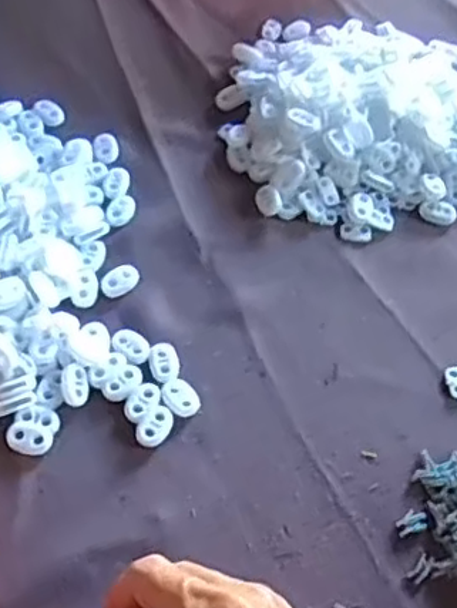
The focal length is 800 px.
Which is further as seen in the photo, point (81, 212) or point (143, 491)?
point (81, 212)

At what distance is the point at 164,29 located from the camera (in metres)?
0.59

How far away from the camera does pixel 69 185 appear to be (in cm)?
48.3

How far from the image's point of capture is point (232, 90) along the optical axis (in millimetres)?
544

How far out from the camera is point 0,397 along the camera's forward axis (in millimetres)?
405

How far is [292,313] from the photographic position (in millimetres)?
453

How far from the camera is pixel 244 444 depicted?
404mm

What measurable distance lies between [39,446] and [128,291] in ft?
0.35

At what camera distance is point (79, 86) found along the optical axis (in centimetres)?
54.9

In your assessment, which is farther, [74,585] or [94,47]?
[94,47]

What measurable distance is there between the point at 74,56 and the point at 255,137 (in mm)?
151

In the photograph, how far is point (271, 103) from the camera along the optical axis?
52.1 cm

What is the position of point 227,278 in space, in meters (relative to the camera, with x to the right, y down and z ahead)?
(-0.001, -0.014, 0.463)

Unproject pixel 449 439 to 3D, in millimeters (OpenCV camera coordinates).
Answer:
(115, 71, 412)

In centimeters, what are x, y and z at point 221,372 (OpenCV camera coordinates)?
(-0.4, 3.7, 42.5)

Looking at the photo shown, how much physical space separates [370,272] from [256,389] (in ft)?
0.35

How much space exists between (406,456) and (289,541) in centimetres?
7.7

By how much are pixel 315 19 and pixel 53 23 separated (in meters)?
0.19

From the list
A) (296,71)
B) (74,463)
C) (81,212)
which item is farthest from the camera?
(296,71)

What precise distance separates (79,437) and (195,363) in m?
0.07

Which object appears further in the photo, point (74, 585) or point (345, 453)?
point (345, 453)

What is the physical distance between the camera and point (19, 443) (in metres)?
0.39

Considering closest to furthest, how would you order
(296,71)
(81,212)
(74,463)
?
(74,463) → (81,212) → (296,71)
